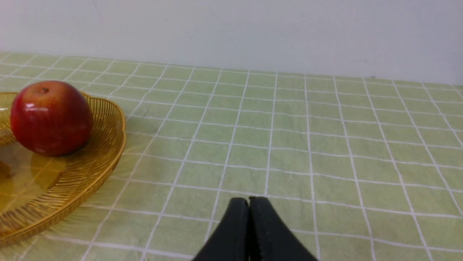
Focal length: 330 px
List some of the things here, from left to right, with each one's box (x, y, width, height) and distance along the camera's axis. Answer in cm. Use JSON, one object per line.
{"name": "amber glass bowl", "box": [0, 93, 127, 154], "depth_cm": 31.2}
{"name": "red apple", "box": [10, 80, 83, 76], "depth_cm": 31.1}

